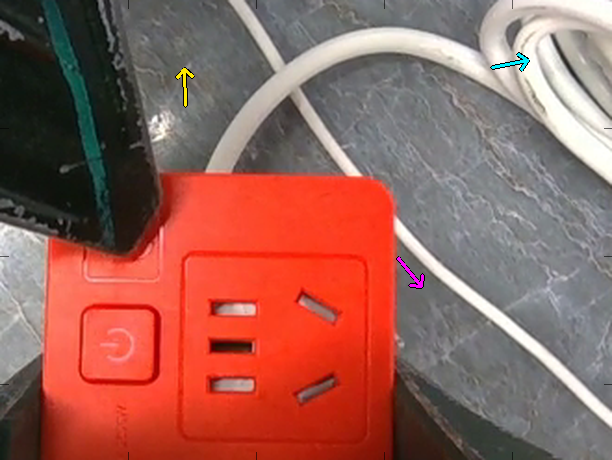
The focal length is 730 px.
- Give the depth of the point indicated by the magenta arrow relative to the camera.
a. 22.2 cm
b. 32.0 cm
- a.
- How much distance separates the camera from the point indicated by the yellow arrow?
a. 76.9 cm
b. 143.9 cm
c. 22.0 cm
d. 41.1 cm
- c.
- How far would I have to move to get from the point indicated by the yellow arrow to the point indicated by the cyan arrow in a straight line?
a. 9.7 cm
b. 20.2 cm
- a.
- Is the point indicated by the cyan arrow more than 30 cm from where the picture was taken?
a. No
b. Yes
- a.
